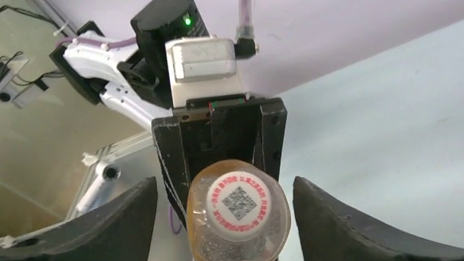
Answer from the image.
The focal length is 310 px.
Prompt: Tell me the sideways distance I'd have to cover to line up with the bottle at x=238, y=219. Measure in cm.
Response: Maybe 0.6 cm right.

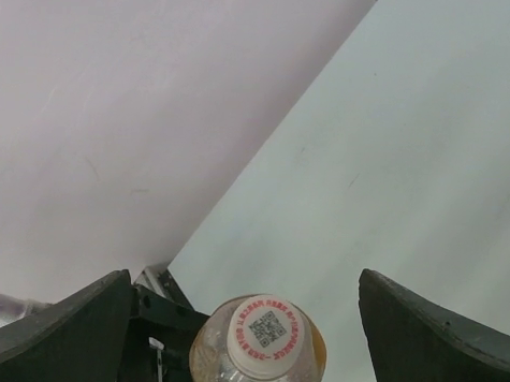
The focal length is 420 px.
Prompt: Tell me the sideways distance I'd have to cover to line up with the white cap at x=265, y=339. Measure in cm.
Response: Maybe 0.8 cm right.

